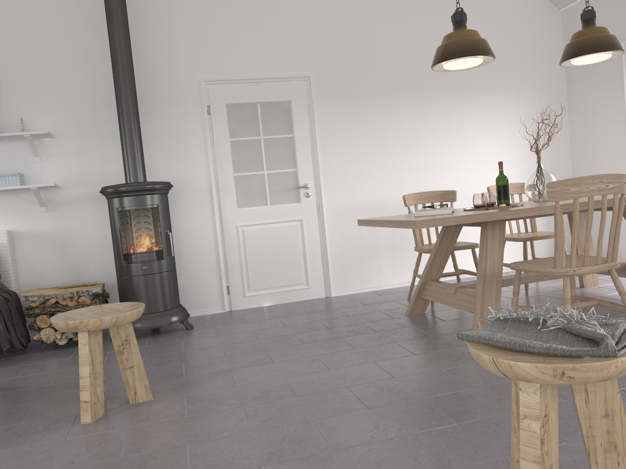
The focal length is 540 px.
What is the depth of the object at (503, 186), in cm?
360.5
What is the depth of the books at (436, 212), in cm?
352.5
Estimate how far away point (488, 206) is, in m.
3.601
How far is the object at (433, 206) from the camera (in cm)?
352.3
